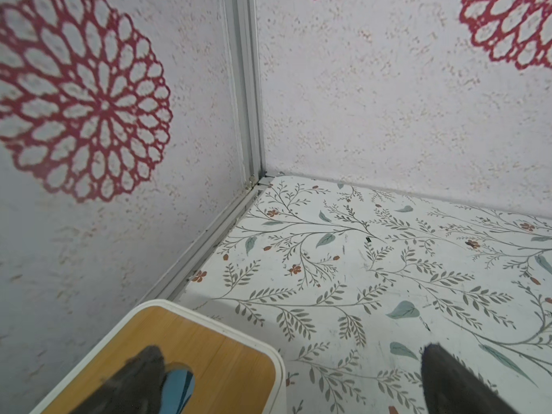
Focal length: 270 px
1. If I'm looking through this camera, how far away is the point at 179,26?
Roughly 33.2 cm from the viewpoint.
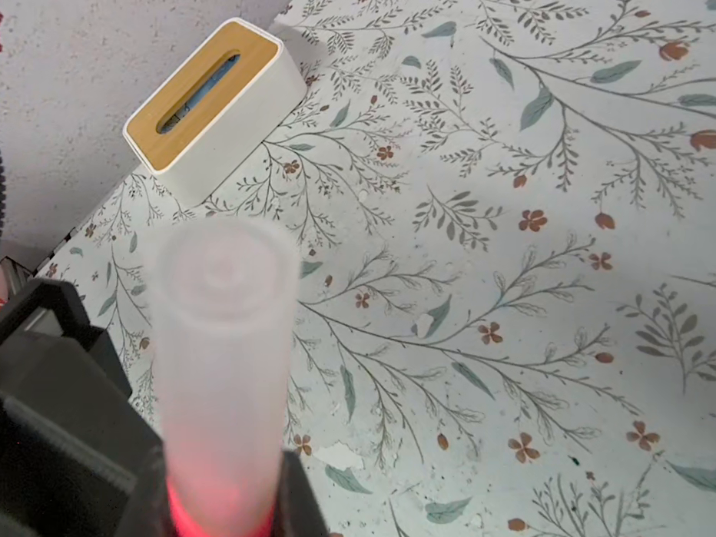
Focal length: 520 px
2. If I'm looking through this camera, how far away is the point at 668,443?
Roughly 31.5 cm from the viewpoint.
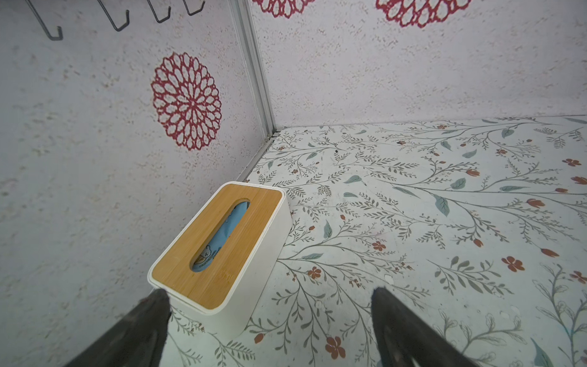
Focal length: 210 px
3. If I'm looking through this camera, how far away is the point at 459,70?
Roughly 46.4 cm from the viewpoint.
